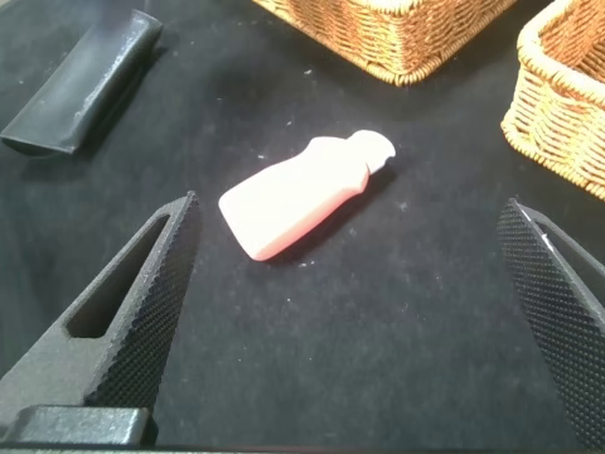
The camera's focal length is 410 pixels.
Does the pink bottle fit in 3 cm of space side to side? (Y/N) N
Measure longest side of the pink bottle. 11.7 cm
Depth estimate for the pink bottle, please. 25.6 cm
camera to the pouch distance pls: 36.4 cm
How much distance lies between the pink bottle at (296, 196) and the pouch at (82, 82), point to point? 25.2 cm
